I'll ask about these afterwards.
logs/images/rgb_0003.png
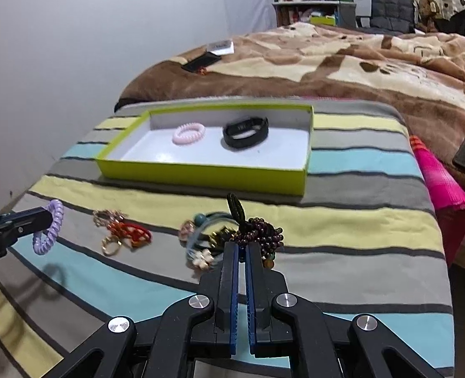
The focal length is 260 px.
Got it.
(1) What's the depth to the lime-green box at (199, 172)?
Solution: 27.0 cm
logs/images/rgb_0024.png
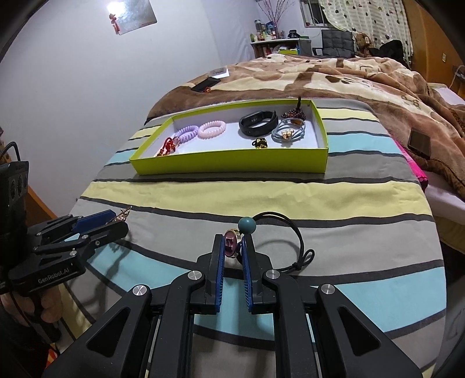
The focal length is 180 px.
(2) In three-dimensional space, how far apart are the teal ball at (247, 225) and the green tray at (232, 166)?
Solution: 9.8 cm
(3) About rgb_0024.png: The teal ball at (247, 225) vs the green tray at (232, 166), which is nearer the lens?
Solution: The teal ball
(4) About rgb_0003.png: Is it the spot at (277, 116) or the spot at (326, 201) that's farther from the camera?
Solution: The spot at (277, 116)
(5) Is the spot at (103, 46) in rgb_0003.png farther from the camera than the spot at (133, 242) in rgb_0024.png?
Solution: Yes
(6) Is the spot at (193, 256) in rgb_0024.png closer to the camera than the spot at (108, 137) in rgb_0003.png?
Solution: Yes
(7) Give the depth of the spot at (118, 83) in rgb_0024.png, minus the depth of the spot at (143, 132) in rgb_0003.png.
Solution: 61.9 cm
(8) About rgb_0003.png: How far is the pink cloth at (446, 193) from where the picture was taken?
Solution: 30.3 cm
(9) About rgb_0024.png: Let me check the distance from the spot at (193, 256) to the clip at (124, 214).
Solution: 9.7 cm
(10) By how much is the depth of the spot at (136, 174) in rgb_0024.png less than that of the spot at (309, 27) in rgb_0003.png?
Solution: 103.7 cm
